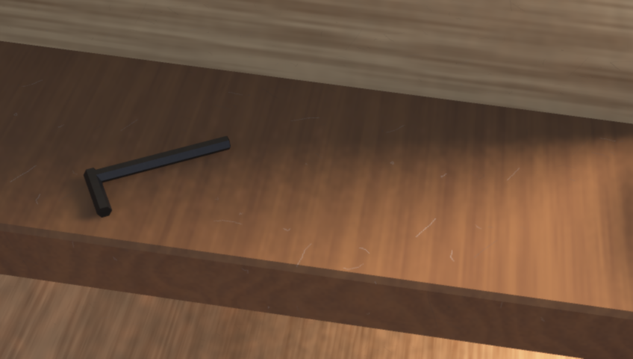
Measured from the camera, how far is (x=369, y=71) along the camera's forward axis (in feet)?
1.318

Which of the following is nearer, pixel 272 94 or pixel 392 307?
pixel 392 307

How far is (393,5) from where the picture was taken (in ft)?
1.236

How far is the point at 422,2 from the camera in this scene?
0.373 metres

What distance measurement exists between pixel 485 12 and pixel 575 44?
0.038 m

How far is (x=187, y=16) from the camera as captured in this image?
0.398 meters

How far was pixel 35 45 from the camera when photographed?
0.424 metres

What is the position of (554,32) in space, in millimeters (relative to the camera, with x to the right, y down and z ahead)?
(93, -57, 373)

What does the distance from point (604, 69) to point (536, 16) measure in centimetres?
3.7

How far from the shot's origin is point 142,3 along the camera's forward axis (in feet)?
1.304

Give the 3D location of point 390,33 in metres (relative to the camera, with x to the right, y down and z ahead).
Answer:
(0.030, -0.059, 0.386)

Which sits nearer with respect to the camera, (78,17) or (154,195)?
(154,195)

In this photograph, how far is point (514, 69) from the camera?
388mm

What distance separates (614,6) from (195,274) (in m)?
0.186

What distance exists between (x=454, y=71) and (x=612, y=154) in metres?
0.072

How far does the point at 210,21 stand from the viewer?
1.305 ft

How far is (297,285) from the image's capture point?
1.127 ft

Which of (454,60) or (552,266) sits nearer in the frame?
(552,266)

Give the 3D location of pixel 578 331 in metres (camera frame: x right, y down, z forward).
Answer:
(0.092, 0.054, 0.337)

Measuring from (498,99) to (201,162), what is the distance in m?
0.127

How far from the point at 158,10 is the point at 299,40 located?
0.060 meters
